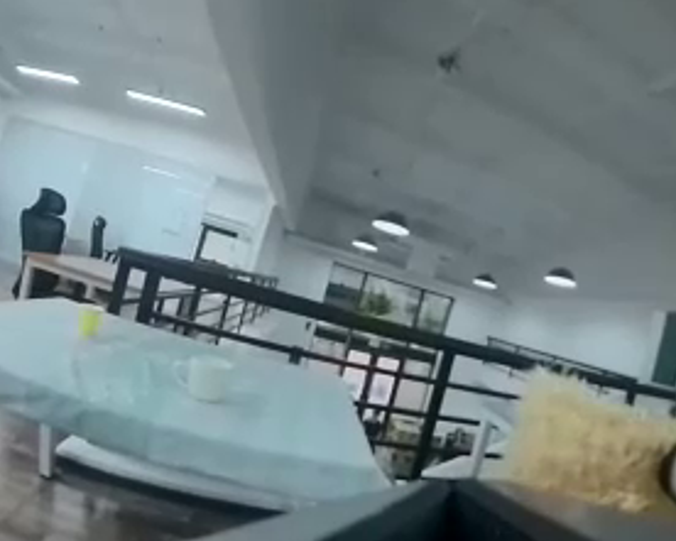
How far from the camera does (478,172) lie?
536.9 centimetres

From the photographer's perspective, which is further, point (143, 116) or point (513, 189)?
point (143, 116)

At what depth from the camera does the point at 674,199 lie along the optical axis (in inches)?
159.15

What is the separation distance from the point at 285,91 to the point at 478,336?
546.6 cm

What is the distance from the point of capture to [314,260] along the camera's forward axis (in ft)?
22.762

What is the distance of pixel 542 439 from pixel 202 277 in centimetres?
173.4

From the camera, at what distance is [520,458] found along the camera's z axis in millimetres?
117

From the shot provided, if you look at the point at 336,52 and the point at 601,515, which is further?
the point at 336,52

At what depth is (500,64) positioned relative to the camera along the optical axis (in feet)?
11.094

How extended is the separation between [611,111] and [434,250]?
13.246ft

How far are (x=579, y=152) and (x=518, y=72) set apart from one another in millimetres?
1704

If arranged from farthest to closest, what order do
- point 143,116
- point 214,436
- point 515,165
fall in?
point 143,116
point 515,165
point 214,436

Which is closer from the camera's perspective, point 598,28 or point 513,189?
point 598,28

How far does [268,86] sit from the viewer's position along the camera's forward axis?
8.509 ft

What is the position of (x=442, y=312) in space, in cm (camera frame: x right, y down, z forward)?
(194.1, 78.1, 671.7)

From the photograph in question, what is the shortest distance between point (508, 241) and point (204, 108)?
578.7 cm

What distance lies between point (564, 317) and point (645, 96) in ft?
14.499

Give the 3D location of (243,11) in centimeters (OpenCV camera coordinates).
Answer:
(-51.5, -126.4, 168.6)

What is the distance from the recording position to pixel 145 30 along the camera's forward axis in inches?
173.33

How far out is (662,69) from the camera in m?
2.358

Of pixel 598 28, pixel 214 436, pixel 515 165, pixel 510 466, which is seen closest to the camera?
pixel 510 466

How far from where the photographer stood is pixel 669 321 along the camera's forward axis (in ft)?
15.710

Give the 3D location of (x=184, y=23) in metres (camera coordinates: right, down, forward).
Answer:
(-1.974, -2.968, 4.160)
